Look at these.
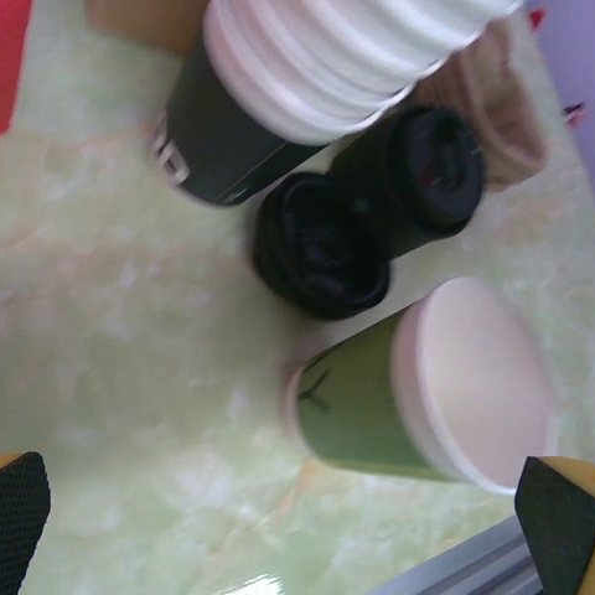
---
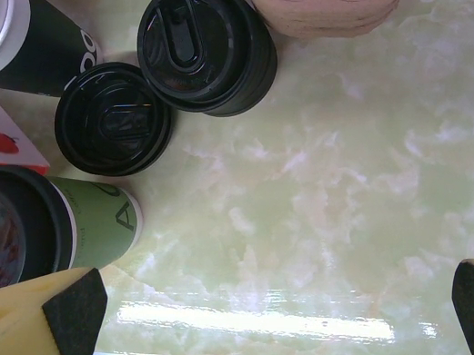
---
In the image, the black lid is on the left.
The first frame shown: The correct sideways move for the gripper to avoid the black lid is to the left.
